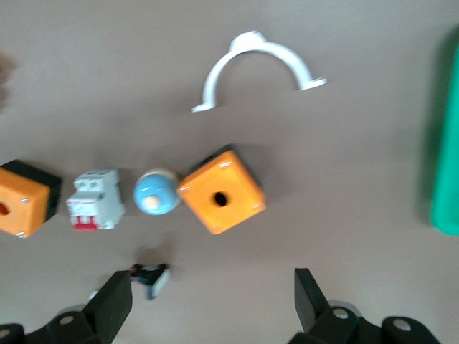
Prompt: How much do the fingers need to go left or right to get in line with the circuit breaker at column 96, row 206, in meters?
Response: I'd say 0.159 meters to the left.

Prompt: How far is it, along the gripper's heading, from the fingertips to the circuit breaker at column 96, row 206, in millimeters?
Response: Approximately 190 millimeters.

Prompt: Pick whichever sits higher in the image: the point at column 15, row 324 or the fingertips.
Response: The fingertips are higher in the image.

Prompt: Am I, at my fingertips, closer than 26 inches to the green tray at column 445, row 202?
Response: yes

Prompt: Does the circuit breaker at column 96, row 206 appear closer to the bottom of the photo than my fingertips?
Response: No.

